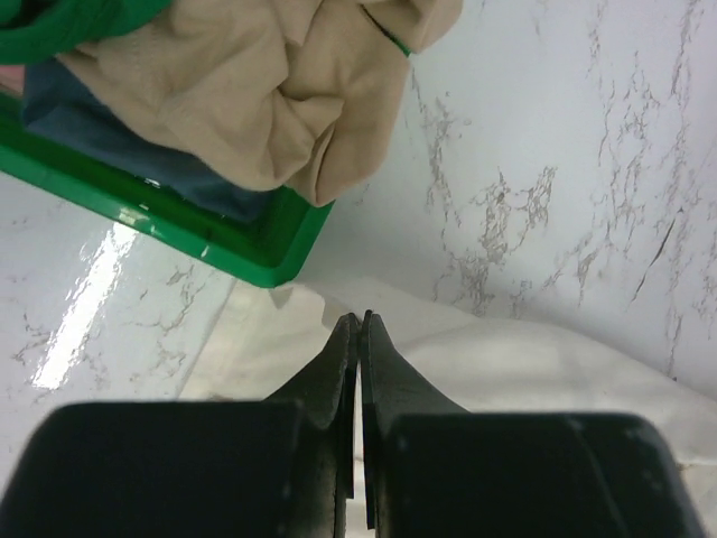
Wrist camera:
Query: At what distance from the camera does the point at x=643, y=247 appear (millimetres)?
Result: roughly 405 millimetres
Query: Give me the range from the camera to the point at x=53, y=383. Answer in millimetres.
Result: roughly 266 millimetres
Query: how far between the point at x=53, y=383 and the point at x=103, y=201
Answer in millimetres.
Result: roughly 138 millimetres
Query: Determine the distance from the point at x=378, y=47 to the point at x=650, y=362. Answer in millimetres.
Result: roughly 410 millimetres
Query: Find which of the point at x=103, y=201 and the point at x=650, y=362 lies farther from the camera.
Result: the point at x=650, y=362
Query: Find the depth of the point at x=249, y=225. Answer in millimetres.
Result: roughly 260 millimetres
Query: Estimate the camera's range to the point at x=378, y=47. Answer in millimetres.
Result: roughly 217 millimetres
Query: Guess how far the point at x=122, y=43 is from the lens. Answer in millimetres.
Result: roughly 180 millimetres
